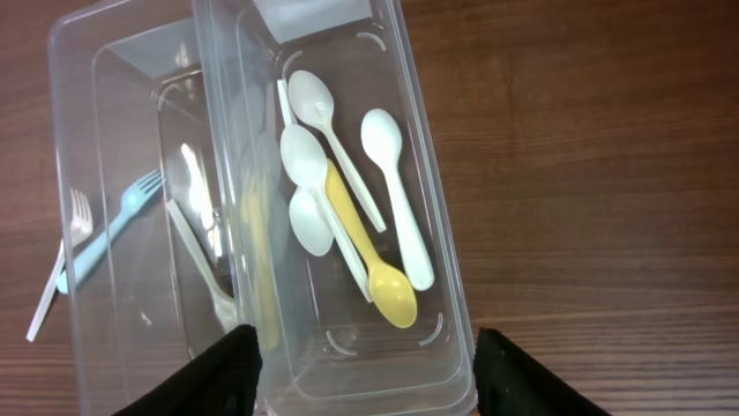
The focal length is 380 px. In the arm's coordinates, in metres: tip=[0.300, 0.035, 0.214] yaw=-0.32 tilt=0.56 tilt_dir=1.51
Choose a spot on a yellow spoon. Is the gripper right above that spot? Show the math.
Yellow spoon: at (390, 290)
Going straight down, the gripper lands at: (407, 278)
Offset right in the picture ≈ -0.014 m
Offset up in the picture ≈ -0.009 m
Picture right, in the arm's axes = (cos(yaw), sin(yaw)) = (cos(-0.32), sin(-0.32)) = (0.949, -0.315)
Picture up, in the arm's axes = (-sin(yaw), cos(yaw)) = (0.315, 0.949)
Move = offset right × picture right + offset up × picture up = -0.014 × (0.949, -0.315) + (-0.009) × (0.315, 0.949) = (-0.016, -0.004) m
New position = tip + move = (0.300, 0.035) + (-0.016, -0.004) = (0.284, 0.031) m
Length of the move = √((-0.016)² + (-0.004)²) = 0.016 m
Lined up (within 0.02 m)? 0.016 < 0.02, so yes
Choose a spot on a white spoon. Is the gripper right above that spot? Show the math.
White spoon: at (381, 132)
Going straight down, the gripper lands at: (407, 278)
Offset right in the picture ≈ -0.021 m
Offset up in the picture ≈ 0.121 m
Picture right, in the arm's axes = (cos(yaw), sin(yaw)) = (cos(-0.32), sin(-0.32)) = (0.949, -0.315)
Picture up, in the arm's axes = (-sin(yaw), cos(yaw)) = (0.315, 0.949)
Move = offset right × picture right + offset up × picture up = -0.021 × (0.949, -0.315) + 0.121 × (0.315, 0.949) = (0.018, 0.121) m
New position = tip + move = (0.300, 0.035) + (0.018, 0.121) = (0.318, 0.156) m
Length of the move = √(0.018² + 0.121²) = 0.122 m
Lined up (within 0.02 m)? 0.122 ≥ 0.02, so no
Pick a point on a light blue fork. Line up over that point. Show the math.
Light blue fork: at (142, 191)
Going straight down, the gripper lands at: (407, 278)
Offset right in the picture ≈ -0.263 m
Offset up in the picture ≈ 0.078 m
Picture right, in the arm's axes = (cos(yaw), sin(yaw)) = (cos(-0.32), sin(-0.32)) = (0.949, -0.315)
Picture up, in the arm's axes = (-sin(yaw), cos(yaw)) = (0.315, 0.949)
Move = offset right × picture right + offset up × picture up = -0.263 × (0.949, -0.315) + 0.078 × (0.315, 0.949) = (-0.225, 0.157) m
New position = tip + move = (0.300, 0.035) + (-0.225, 0.157) = (0.075, 0.192) m
Length of the move = √((-0.225)² + 0.157²) = 0.274 m
Already lined up (within 0.02 m)? 0.274 ≥ 0.02, so no
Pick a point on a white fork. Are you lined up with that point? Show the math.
White fork: at (81, 229)
Going straight down, the gripper lands at: (407, 278)
Offset right in the picture ≈ -0.331 m
Offset up in the picture ≈ 0.040 m
Picture right, in the arm's axes = (cos(yaw), sin(yaw)) = (cos(-0.32), sin(-0.32)) = (0.949, -0.315)
Picture up, in the arm's axes = (-sin(yaw), cos(yaw)) = (0.315, 0.949)
Move = offset right × picture right + offset up × picture up = -0.331 × (0.949, -0.315) + 0.040 × (0.315, 0.949) = (-0.302, 0.142) m
New position = tip + move = (0.300, 0.035) + (-0.302, 0.142) = (-0.002, 0.177) m
Length of the move = √((-0.302)² + 0.142²) = 0.334 m
Lined up (within 0.02 m)? 0.334 ≥ 0.02, so no
